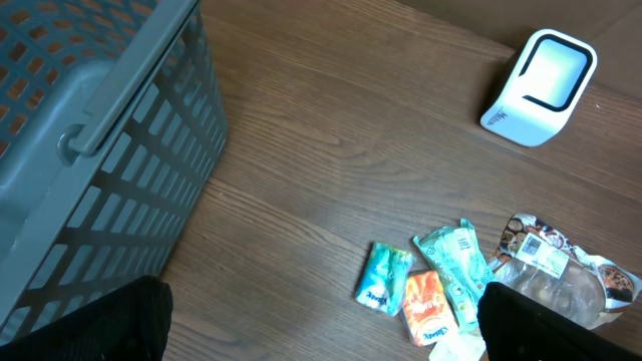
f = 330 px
- how much do i slide the jaws over and up or down so they're lined up on the orange packet at (431, 324)
- Right: 0.126 meters, then down: 0.239 meters
- vertical offset of the grey slatted basket at (114, 124) from the tool axis in the end effector's frame?
- Up: 0.027 meters
- Quick one: lateral offset from the jaws to the white barcode scanner at (527, 115)?
- Right: 0.261 meters
- I need the approach-axis distance from the fingertips to the orange packet at (431, 324).
- 0.192 meters
- does the tool need to go right to center on the grey slatted basket at (114, 124)
- No
- How much more must the gripper move forward for its fingers to be level with the white barcode scanner at (527, 115)?
- 0.337 meters
